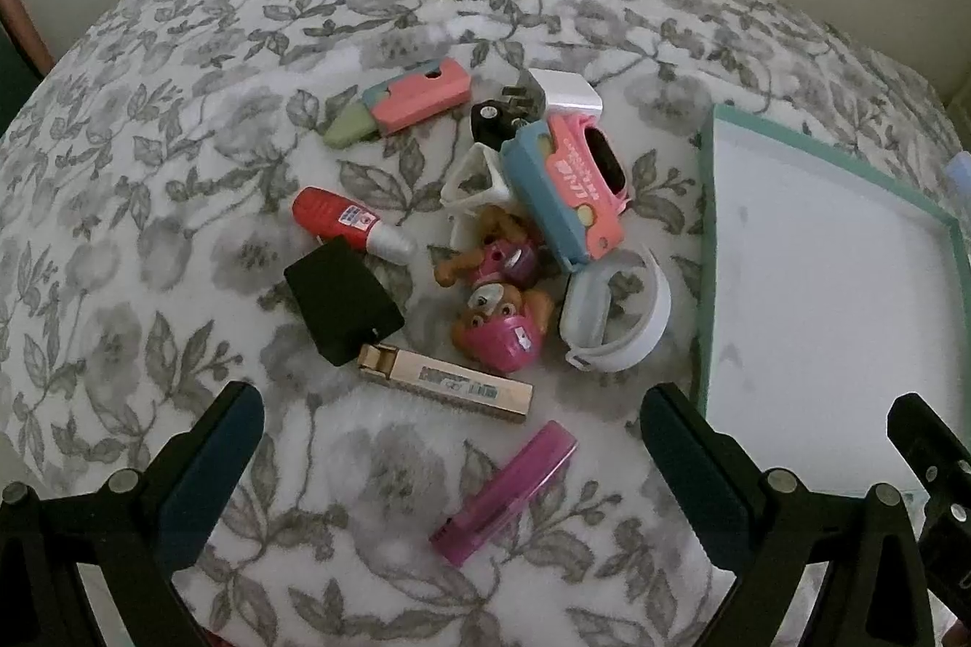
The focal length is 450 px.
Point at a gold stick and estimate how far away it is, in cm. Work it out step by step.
Location: (446, 382)
Opposite edges: (358, 357), (530, 405)
Apparent size = √((530 - 358)² + (405 - 357)²) = 179 px
True size ≈ 8.1 cm
Distance from the camera = focal length · true size / apparent size = 450 · 8.1 / 179 = 20.4 cm
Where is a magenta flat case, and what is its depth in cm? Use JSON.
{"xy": [504, 493], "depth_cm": 17.8}
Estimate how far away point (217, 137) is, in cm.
29.8
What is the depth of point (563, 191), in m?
0.20
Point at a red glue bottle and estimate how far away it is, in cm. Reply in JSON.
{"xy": [351, 224], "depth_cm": 23.3}
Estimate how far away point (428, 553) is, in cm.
17.4
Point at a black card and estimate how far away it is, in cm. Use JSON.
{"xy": [344, 303], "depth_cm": 20.4}
